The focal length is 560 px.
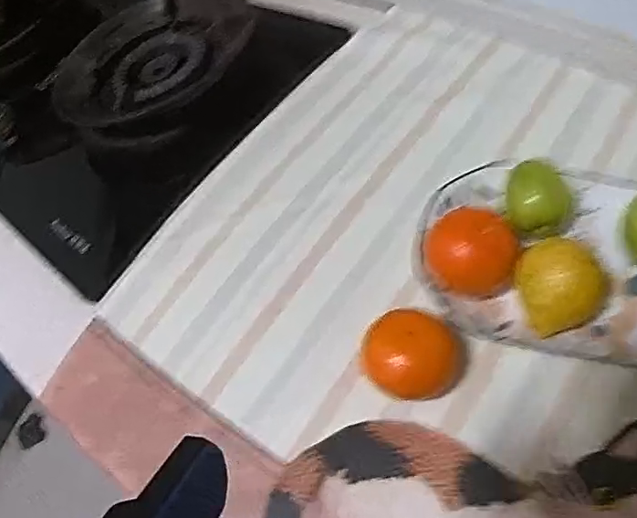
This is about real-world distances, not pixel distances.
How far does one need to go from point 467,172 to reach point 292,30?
0.951 ft

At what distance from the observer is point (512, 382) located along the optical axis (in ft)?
1.173

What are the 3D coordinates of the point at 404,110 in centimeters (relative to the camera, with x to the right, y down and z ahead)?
(7.7, -14.0, 51.0)

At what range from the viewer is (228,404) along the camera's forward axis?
0.393m

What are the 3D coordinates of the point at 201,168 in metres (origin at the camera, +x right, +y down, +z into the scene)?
(-0.112, -0.084, 0.518)

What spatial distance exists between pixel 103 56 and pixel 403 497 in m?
0.579

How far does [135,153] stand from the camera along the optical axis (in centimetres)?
54.7

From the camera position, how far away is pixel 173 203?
50.2cm

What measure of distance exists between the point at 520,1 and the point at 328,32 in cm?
21.3

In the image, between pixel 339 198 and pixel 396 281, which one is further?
pixel 339 198

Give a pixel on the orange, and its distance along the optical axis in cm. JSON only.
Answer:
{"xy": [412, 353], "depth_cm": 33.6}

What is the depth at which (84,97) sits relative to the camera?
1.894 ft

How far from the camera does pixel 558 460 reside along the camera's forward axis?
0.322m

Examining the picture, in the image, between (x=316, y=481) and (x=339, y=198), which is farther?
(x=339, y=198)

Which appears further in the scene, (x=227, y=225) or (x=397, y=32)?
(x=397, y=32)

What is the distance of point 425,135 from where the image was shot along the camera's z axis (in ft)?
1.604

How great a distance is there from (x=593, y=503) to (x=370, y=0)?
57.6cm

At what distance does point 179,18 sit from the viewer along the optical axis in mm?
629
